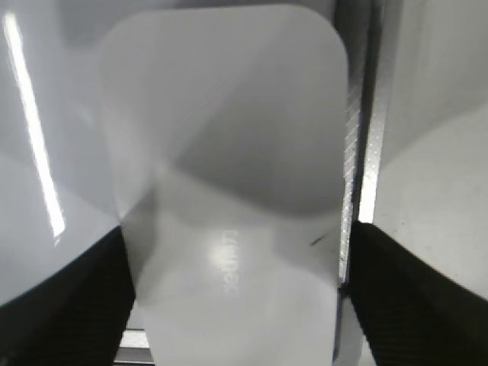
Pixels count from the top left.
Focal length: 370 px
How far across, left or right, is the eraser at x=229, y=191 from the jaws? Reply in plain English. Seen from the wrist camera, the eraser at x=229, y=191 is offset from the fingertips by 0.4 centimetres left.
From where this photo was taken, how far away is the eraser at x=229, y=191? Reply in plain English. The distance from the camera to the eraser at x=229, y=191 is 10.3 centimetres.
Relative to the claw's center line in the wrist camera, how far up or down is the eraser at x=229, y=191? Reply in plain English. The TCP, moving up or down in the tool frame to center on the eraser at x=229, y=191, needs to go 2.5 centimetres up.
